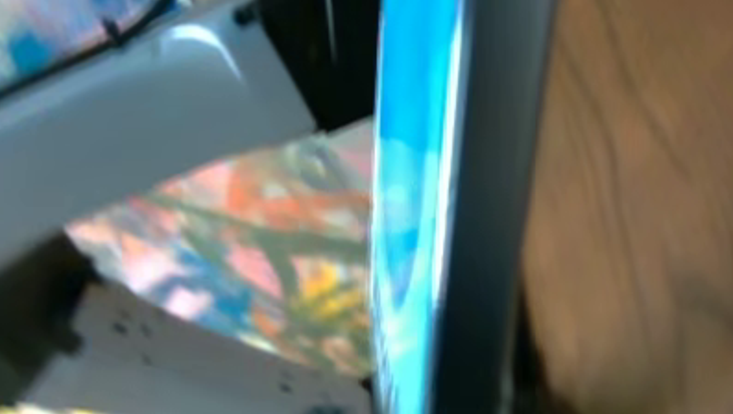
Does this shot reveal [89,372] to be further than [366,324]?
No

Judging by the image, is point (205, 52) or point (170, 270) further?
point (170, 270)

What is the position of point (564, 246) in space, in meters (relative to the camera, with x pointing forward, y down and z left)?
(0.504, 0.034, -0.171)

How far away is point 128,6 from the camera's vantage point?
82.1cm

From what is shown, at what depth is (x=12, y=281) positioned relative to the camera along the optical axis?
0.970 ft

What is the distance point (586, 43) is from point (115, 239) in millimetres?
959

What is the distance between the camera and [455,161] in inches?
2.17

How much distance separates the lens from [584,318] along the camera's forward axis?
45.6cm

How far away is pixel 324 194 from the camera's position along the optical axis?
1.056 m

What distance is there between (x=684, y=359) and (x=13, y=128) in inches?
14.54

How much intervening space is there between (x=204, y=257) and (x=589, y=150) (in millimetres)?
890

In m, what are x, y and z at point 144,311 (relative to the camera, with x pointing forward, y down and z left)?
(0.354, 0.060, 0.127)

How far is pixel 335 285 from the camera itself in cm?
126.7

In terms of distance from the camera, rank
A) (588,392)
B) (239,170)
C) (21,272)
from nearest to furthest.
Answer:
(21,272) < (588,392) < (239,170)

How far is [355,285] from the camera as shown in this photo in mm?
1264

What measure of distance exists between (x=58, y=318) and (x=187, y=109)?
153 mm

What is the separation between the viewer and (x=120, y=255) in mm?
1226

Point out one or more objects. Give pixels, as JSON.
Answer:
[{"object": "phone", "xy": [445, 170]}]
